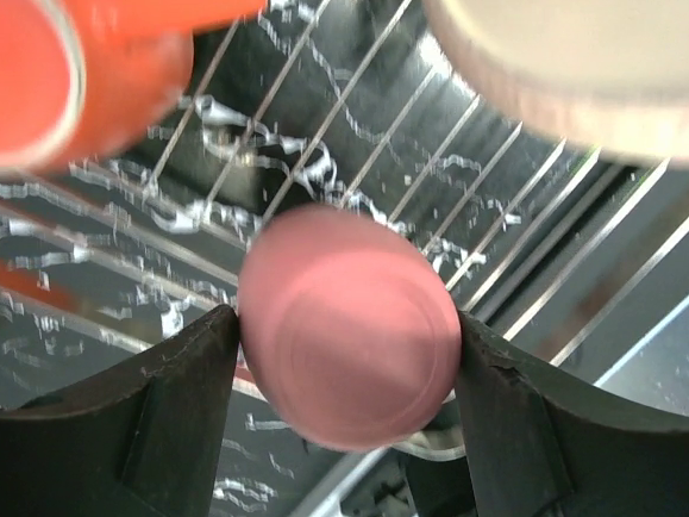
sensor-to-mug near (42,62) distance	4.5 in
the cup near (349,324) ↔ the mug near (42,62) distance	3.9 in
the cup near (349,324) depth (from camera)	4.6 in
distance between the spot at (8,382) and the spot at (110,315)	3.5 in
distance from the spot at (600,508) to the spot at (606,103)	4.0 in
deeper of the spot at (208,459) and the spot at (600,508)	The spot at (208,459)
